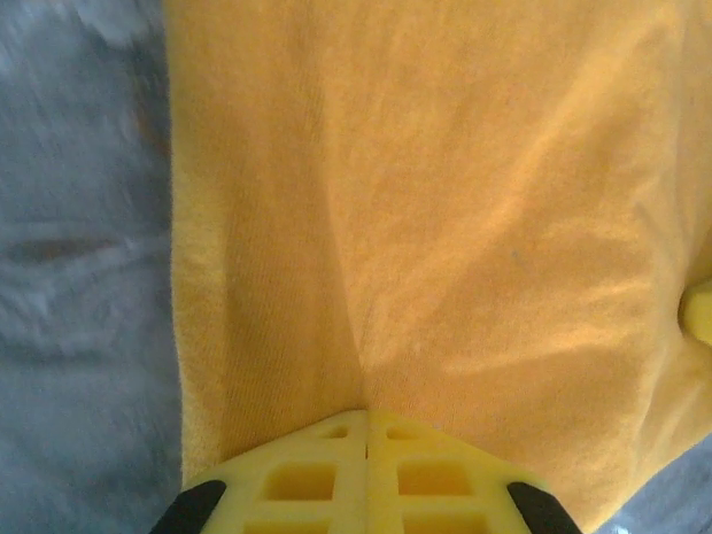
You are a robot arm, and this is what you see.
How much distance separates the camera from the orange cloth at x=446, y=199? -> Roughly 10.5 centimeters.
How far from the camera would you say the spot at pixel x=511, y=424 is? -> Roughly 12.0 centimeters.
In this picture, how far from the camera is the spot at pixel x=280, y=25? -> Roughly 8.0 centimeters.
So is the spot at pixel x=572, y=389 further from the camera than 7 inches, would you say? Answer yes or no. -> No.
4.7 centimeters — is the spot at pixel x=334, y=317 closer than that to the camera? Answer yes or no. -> No.
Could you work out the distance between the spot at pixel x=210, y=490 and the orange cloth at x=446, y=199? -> Roughly 7.6 centimeters.
